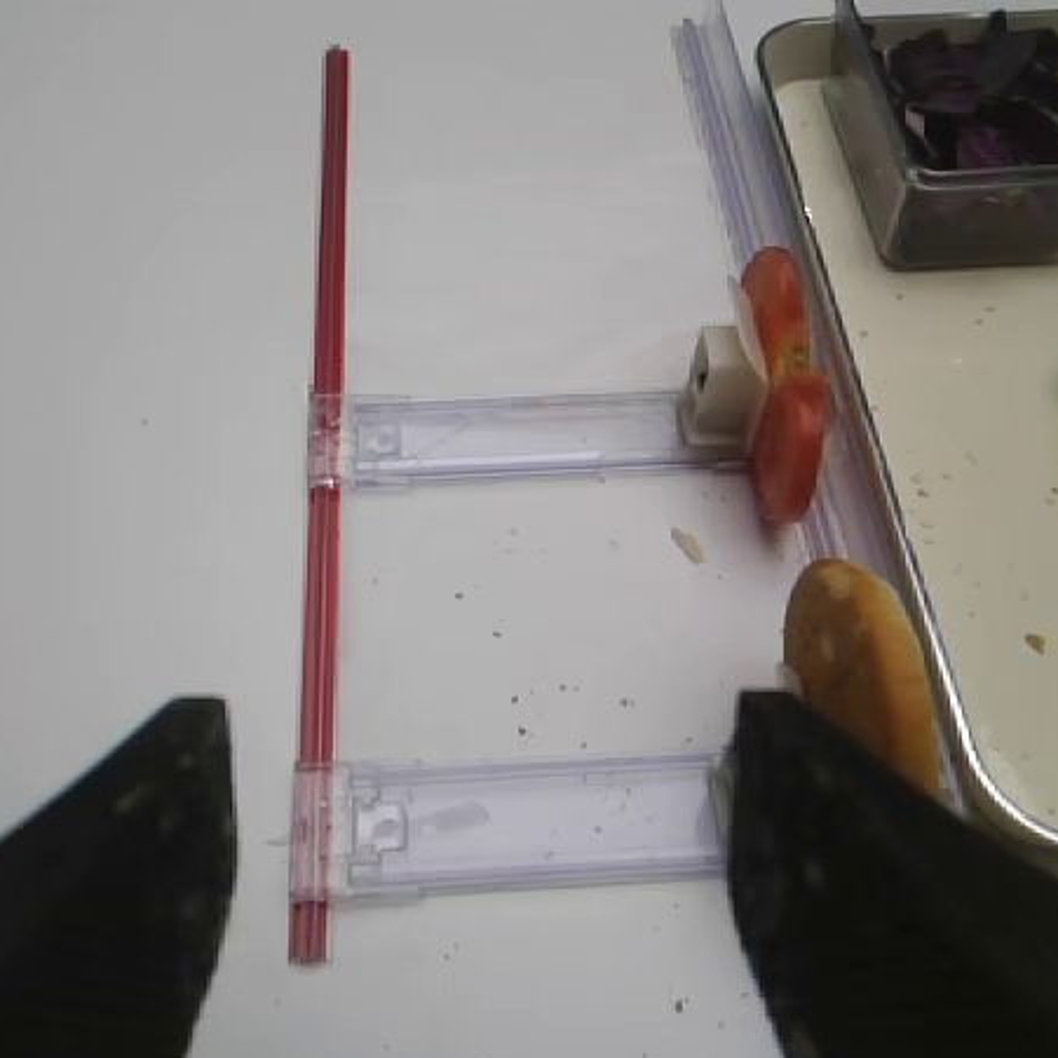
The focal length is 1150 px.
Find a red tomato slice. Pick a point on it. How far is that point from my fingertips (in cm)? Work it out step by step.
Where the fingertips would meet: pixel (486, 773), depth ≈ 12.1 cm
Red tomato slice: pixel (798, 404), depth ≈ 34.8 cm
Forward = object depth - fingertip depth = 34.8 - 12.1 = 22.7 cm
Right of the fingertips ≈ 9.6 cm
Down from the fingertips ≈ -5.9 cm
Distance = √(forward² + right² + down²) = √(22.7² + 9.6² + (-5.9)²) = 25.3 cm
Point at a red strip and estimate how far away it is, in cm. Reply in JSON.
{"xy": [324, 505], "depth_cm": 39.4}
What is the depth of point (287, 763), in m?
0.343
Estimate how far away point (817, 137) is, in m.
0.496
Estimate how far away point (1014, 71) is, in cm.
47.8
